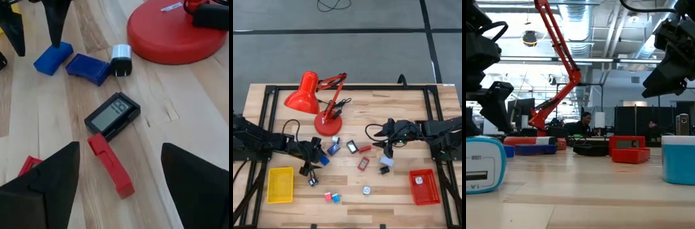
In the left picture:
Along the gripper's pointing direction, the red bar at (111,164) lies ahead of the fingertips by 0.07 m.
